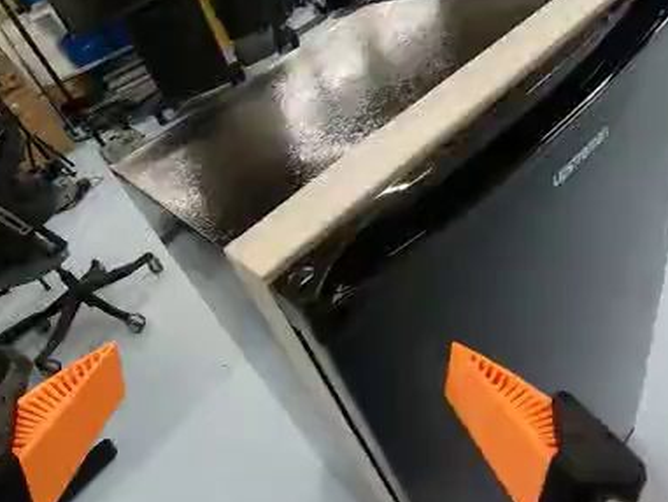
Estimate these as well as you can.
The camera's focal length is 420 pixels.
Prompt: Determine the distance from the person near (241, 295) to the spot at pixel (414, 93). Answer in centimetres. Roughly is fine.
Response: person not visible

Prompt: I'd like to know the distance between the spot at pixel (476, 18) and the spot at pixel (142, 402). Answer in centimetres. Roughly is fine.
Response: ~133 cm

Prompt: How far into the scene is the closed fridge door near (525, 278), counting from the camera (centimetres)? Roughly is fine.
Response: ~33 cm

